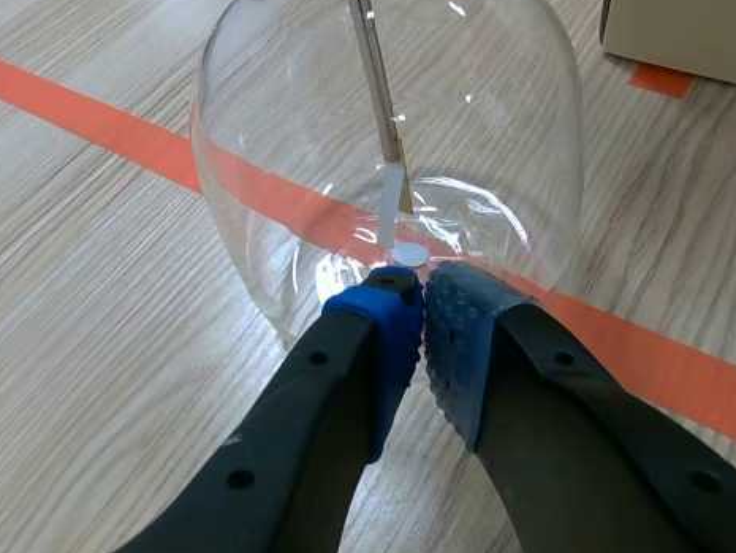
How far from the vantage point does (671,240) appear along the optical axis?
18.7cm

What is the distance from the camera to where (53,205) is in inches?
9.47

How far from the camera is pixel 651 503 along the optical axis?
0.219 ft

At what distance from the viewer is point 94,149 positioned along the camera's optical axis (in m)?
0.256

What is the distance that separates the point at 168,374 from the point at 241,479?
127 mm

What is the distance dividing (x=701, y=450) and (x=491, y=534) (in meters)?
0.087

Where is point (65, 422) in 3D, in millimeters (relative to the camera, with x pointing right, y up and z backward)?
(-90, -43, -185)

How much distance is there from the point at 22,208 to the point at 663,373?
0.234 metres

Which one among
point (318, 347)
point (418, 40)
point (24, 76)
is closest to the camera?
point (318, 347)

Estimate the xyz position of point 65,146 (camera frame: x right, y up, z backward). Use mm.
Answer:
(-127, 55, -260)

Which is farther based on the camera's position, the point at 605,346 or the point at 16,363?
the point at 16,363

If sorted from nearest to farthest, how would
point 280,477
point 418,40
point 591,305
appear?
point 280,477 < point 418,40 < point 591,305

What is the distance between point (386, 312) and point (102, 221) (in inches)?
6.39

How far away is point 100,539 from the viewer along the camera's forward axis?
0.164m

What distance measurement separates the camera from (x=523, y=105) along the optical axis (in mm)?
132

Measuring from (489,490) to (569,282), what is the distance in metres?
0.066

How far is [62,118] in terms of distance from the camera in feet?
0.893

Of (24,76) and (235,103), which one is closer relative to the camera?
(235,103)

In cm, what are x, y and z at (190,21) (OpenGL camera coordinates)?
(-8.7, 12.6, -30.4)

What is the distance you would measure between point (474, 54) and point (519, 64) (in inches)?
0.44

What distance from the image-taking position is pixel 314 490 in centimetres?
7.6

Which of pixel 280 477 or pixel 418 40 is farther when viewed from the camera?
pixel 418 40

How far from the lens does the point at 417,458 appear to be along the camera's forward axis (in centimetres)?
16.1
